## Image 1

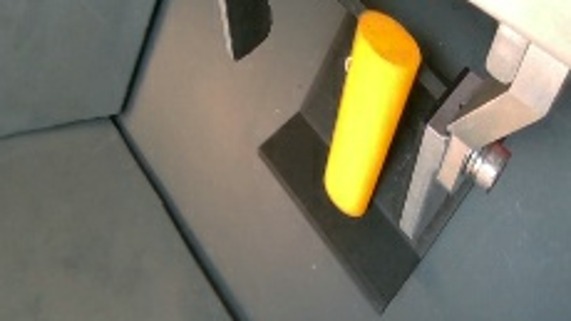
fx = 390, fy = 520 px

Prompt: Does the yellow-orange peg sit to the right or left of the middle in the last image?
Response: Right

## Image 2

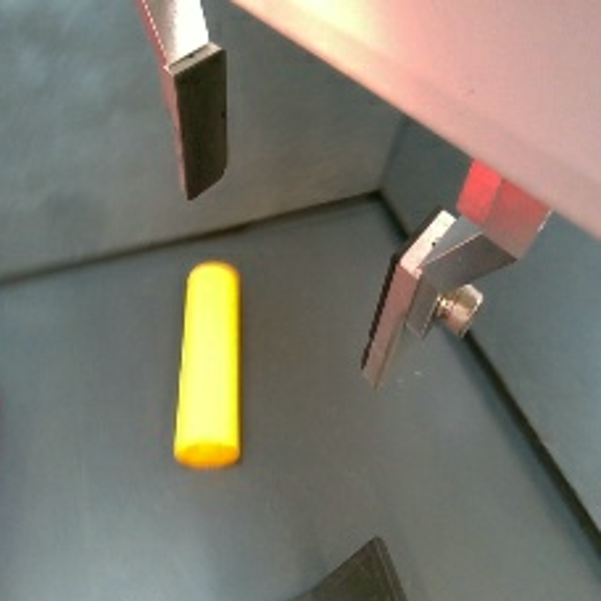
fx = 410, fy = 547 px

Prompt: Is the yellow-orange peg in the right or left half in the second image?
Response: Left

